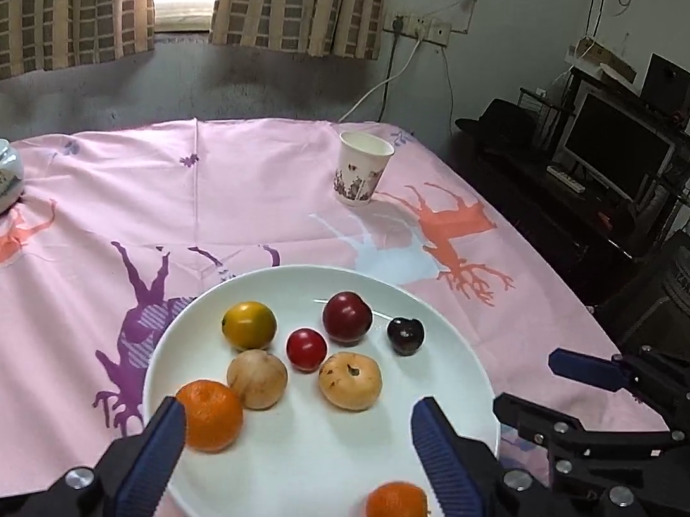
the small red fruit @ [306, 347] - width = 3.0 cm
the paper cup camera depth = 44.4 cm
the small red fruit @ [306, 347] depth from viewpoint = 28.8 cm
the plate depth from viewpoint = 22.7 cm
